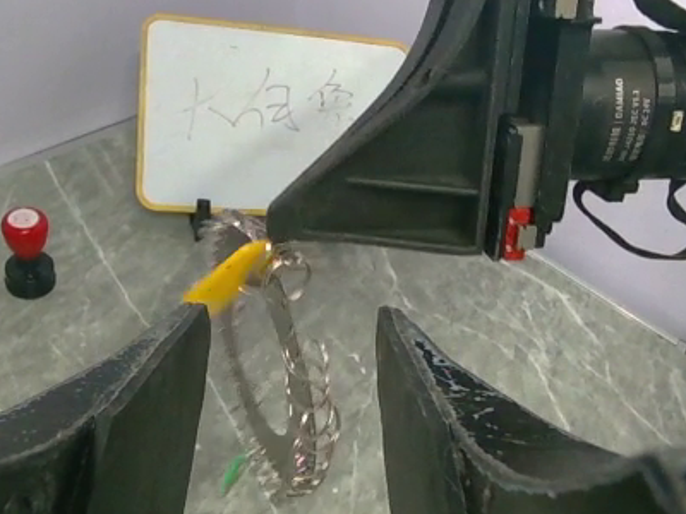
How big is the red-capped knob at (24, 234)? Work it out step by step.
Physical size ≈ 4.2 cm
Edge pixels: (24, 208), (24, 259)
Apparent size = 259 - 208 = 51 px
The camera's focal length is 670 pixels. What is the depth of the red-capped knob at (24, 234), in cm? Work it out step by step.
Distance from the camera = focal length * physical size / apparent size = 670 * 4.2 / 51 = 55.2 cm
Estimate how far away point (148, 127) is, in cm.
66.7
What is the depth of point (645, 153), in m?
0.239
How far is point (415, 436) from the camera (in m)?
0.091
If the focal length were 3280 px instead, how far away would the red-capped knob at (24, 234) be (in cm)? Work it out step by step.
Distance from the camera = focal length * physical size / apparent size = 3280 * 4.2 / 51 = 270.1 cm
